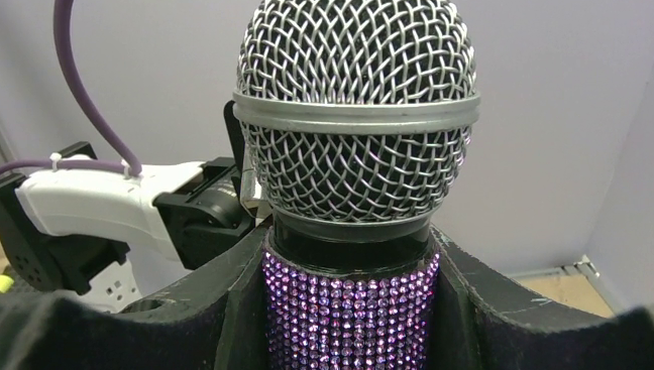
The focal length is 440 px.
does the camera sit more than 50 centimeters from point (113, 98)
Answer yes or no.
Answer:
yes
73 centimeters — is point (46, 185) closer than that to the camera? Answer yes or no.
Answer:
yes
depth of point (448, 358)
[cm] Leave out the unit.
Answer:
9
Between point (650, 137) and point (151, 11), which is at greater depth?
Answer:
point (650, 137)
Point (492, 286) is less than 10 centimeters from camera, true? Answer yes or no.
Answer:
yes
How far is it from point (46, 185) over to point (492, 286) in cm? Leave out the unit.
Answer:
39
